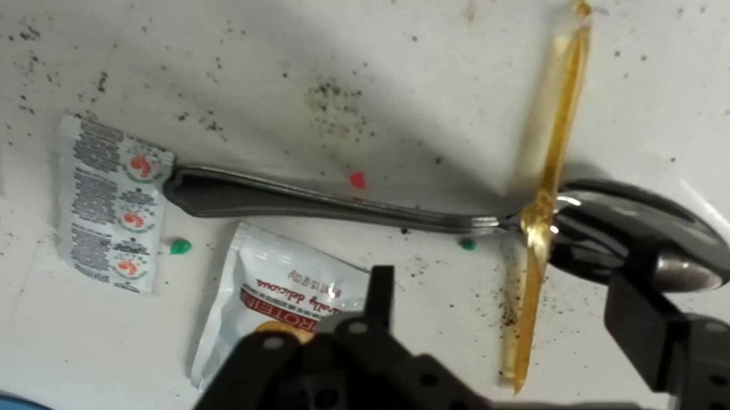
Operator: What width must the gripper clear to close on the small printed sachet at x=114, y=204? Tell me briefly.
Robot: Somewhere near 3.9cm.
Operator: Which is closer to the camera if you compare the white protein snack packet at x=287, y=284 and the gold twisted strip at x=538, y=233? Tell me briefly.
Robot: The closer one is the gold twisted strip.
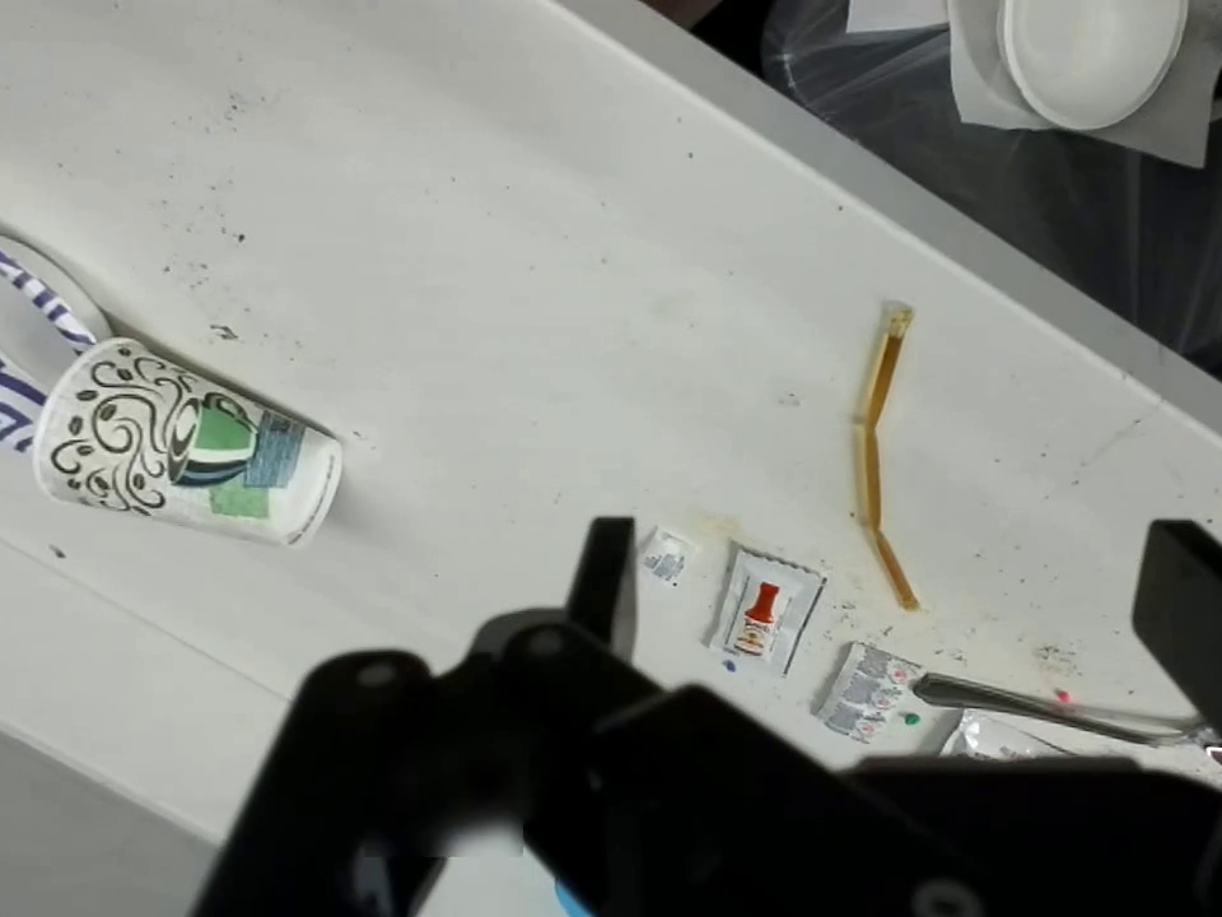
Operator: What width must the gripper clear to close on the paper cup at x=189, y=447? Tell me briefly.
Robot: Somewhere near 7.6cm.
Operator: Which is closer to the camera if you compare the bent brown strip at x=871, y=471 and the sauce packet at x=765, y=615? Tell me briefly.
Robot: The closer one is the bent brown strip.
